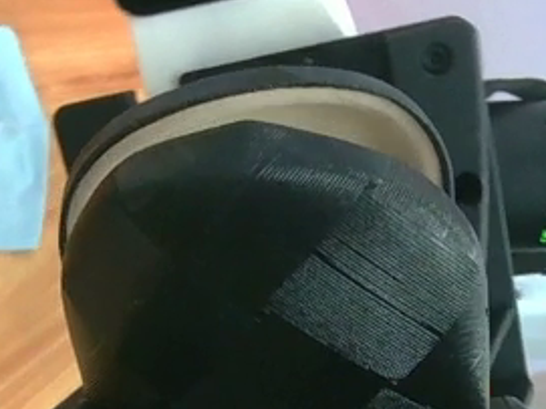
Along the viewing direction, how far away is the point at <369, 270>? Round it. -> 0.10 metres
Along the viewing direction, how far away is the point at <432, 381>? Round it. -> 0.11 metres
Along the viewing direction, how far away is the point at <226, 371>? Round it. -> 0.11 metres
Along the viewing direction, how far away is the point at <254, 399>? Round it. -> 0.11 metres
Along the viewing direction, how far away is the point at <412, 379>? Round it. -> 0.11 metres
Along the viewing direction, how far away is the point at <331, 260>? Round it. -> 0.10 metres
